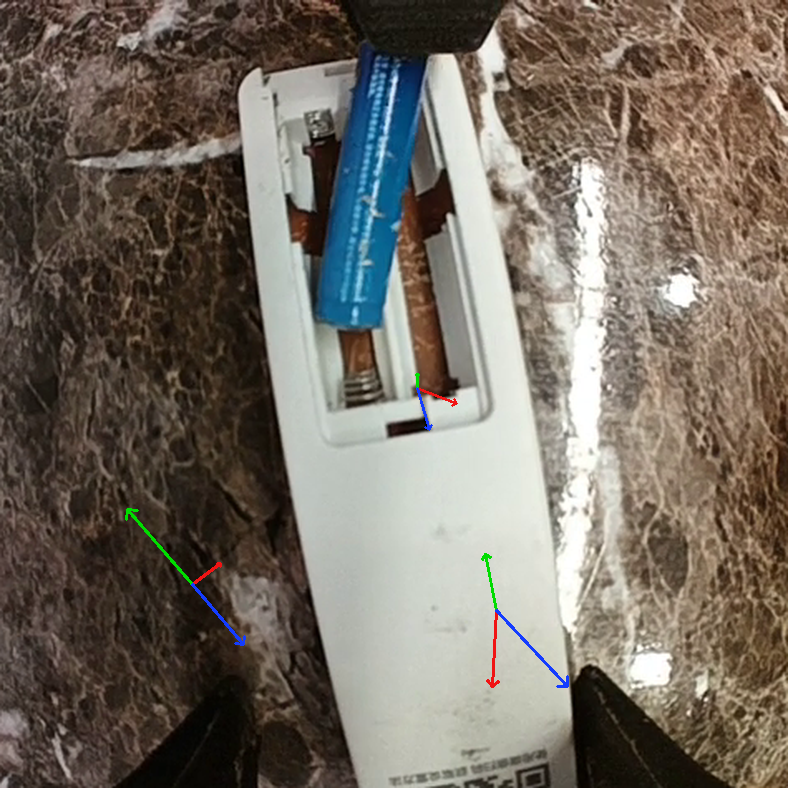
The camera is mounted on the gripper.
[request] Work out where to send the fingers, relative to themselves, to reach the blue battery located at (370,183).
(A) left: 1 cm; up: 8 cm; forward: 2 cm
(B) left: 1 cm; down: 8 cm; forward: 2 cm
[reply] (A)
